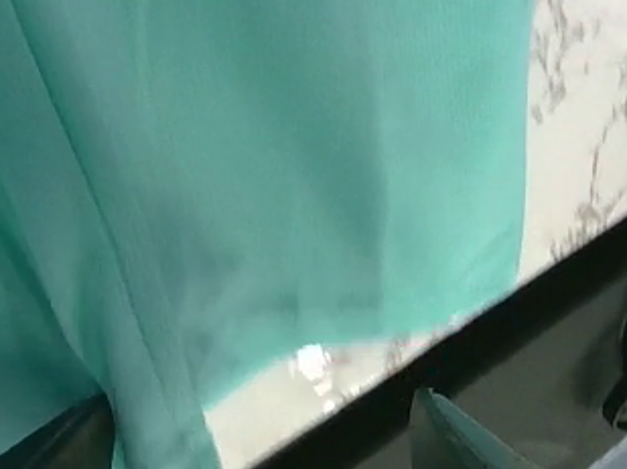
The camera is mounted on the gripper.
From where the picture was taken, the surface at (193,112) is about 13 cm away.
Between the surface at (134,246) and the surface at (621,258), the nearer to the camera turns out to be the surface at (134,246).
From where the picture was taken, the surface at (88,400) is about 14 cm away.
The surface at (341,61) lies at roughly 14 cm from the camera.
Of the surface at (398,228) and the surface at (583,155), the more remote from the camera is the surface at (583,155).
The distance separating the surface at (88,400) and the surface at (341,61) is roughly 7 cm.
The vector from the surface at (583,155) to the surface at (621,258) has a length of 7 cm.
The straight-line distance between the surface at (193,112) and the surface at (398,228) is 5 cm.
